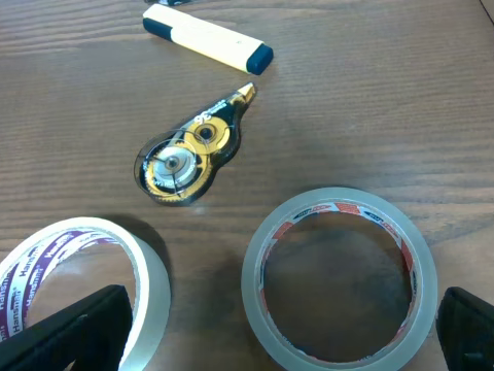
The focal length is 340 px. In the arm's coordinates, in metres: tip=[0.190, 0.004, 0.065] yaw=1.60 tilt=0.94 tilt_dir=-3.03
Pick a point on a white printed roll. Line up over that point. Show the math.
White printed roll: at (150, 283)
Where the gripper would land: (298, 328)
Gap right in the picture ~ -0.070 m
Gap up in the picture ~ 0.018 m
Picture right, in the arm's axes = (cos(yaw), sin(yaw)) = (cos(1.60), sin(1.60)) = (-0.029, 1.000)
Picture up, in the arm's axes = (-sin(yaw), cos(yaw)) = (-1.000, -0.029)
Move = gap right * picture right + gap up * picture up = -0.070 * (-0.029, 1.000) + 0.018 * (-1.000, -0.029) = (-0.016, -0.071) m
New position = tip + move = (0.190, 0.004) + (-0.016, -0.071) = (0.174, -0.067) m
Length of the move = sqrt((-0.016)**2 + (-0.071)**2) = 0.073 m
Already lined up (within 0.02 m)? 0.073 >= 0.02, so no
